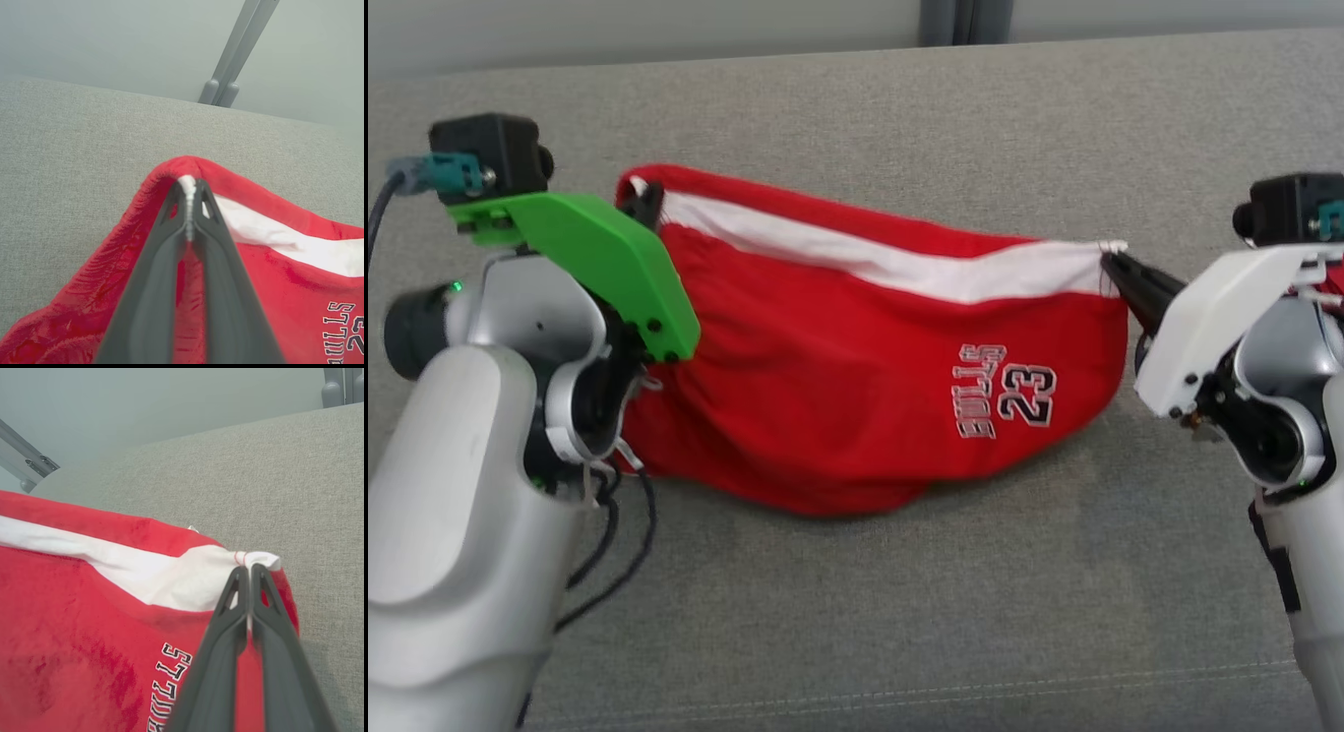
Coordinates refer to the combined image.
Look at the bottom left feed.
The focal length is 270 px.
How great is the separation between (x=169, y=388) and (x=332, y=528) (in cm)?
60.8

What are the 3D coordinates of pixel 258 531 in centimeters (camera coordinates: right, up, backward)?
(7.4, 1.8, -25.9)

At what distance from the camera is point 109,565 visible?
0.199 meters

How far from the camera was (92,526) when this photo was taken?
0.208m

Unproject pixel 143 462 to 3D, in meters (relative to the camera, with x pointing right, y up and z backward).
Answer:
(-0.058, 0.136, -0.445)

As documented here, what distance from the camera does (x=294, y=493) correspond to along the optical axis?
0.261 metres

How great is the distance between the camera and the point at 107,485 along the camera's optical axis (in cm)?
45.1

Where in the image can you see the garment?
(52,602)

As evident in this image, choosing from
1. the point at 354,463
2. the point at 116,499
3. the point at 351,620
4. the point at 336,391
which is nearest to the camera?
the point at 351,620

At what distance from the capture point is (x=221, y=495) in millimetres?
312

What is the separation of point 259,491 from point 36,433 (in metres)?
0.940

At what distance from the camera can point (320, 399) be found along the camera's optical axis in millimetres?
556

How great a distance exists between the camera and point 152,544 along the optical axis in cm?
18.9

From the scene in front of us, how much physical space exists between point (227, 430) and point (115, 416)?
1.698 ft

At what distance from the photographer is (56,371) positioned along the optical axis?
74.5 cm

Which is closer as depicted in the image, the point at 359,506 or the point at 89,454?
the point at 359,506

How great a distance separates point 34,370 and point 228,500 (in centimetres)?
74.4

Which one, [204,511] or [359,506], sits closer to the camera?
[359,506]
